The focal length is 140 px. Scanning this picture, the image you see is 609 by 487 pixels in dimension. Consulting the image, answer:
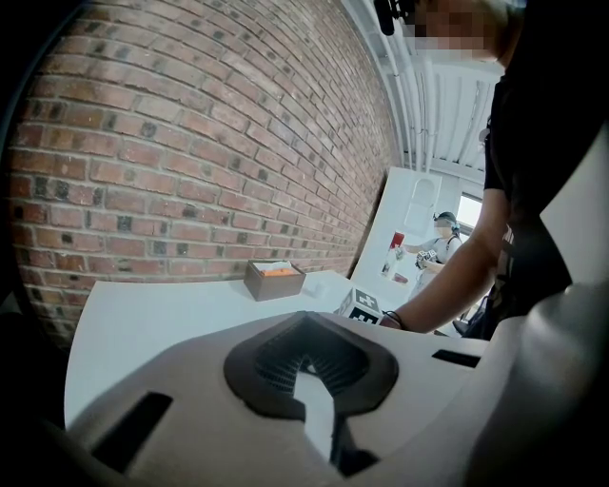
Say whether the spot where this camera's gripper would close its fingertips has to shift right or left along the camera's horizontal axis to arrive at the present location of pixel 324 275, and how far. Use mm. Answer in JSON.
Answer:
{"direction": "right", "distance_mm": 129}

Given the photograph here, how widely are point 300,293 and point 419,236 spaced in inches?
51.09

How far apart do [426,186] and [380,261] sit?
0.913 meters

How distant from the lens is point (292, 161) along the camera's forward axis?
539 millimetres

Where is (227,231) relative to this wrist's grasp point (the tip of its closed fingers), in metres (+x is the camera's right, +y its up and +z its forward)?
(-0.266, 0.084, 0.341)

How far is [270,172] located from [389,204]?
1.348 meters

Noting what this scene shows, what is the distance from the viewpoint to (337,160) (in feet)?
2.453

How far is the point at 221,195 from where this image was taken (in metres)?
0.395

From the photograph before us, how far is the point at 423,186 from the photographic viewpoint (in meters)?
1.159

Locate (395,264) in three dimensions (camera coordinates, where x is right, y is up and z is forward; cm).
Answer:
(92.9, -24.8, 131.7)

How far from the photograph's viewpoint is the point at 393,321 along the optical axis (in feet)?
0.761

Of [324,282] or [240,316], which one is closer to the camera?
[240,316]

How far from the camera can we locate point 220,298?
0.393 m

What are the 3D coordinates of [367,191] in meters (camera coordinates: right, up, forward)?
(0.583, 0.453, 1.224)

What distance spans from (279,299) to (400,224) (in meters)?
1.370

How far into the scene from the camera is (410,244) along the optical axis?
1227 millimetres

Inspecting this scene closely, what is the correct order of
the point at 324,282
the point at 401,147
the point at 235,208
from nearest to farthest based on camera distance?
the point at 235,208 < the point at 324,282 < the point at 401,147

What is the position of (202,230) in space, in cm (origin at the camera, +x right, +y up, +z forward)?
(-31.3, 3.1, 38.7)

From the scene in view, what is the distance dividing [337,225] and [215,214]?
79.2 centimetres

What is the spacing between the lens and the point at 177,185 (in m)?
0.292

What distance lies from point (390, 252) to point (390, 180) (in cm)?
78.5

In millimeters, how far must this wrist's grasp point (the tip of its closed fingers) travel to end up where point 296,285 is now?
471

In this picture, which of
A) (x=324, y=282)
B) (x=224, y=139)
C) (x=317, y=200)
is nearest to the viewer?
(x=224, y=139)

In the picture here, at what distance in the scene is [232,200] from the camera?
42.7cm

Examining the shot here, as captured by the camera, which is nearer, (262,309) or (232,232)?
(262,309)

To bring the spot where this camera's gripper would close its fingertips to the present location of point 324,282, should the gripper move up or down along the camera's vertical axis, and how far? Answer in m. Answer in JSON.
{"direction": "down", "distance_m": 0.192}

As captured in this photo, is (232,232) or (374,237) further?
(374,237)
